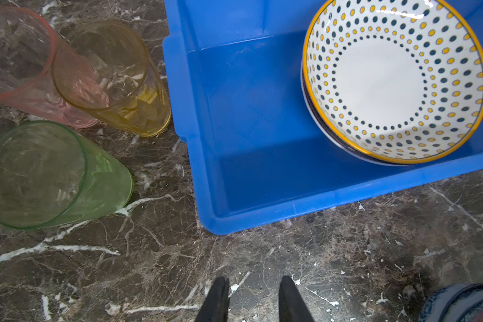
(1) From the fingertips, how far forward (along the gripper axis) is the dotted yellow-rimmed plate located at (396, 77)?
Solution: 208 millimeters from the fingertips.
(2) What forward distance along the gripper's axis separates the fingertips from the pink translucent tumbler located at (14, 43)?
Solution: Looks like 160 millimeters.
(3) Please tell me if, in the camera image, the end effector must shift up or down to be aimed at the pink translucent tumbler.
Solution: Shift up, then it points at the pink translucent tumbler.
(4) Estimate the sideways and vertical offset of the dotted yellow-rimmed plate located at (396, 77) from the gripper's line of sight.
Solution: Shift 182 millimeters to the right and 78 millimeters up.
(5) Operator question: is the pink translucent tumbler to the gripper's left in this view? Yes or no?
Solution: yes
